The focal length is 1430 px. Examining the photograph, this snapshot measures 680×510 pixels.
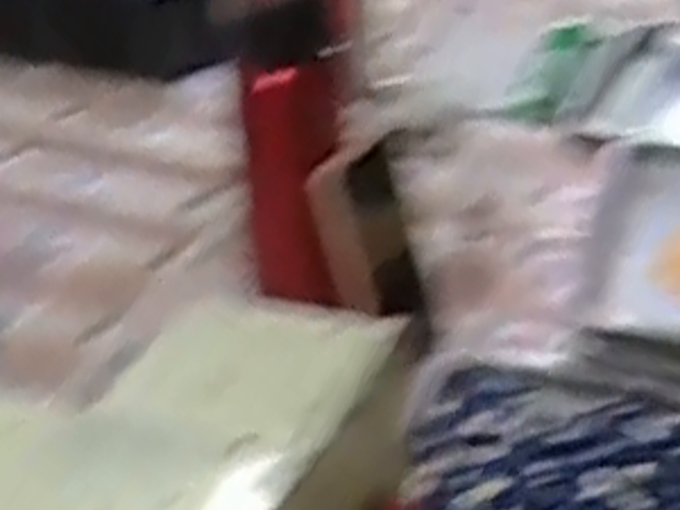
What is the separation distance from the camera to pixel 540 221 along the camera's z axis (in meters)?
1.064

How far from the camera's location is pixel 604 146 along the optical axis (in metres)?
1.090

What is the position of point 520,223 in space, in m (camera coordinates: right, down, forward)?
(0.134, -0.024, 1.061)

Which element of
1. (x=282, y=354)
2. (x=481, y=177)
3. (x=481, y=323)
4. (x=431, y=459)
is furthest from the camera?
(x=481, y=177)

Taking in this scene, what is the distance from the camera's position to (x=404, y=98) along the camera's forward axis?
1.152 meters

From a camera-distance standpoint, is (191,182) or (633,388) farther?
(191,182)

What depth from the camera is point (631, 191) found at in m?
1.072

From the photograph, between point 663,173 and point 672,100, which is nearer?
point 663,173

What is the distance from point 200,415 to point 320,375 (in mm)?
43

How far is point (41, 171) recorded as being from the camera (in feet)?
3.907

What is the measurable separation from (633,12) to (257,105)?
729 mm

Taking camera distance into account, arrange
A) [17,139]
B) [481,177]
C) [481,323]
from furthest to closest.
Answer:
1. [17,139]
2. [481,177]
3. [481,323]

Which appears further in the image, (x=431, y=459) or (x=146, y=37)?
(x=146, y=37)

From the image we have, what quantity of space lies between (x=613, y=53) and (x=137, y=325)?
0.516 meters

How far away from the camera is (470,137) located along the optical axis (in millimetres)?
1142

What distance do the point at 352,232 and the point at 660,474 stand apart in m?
0.225

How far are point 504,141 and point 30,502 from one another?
75.8 cm

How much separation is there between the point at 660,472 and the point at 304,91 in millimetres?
303

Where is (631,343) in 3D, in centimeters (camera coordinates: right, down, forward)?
(18.5, 5.6, 90.7)

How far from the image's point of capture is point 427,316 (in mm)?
993

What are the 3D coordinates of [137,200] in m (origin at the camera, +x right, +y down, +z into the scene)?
(-0.162, -0.043, 1.135)

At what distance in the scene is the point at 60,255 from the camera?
105.5cm

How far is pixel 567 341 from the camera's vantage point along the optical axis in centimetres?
93.2
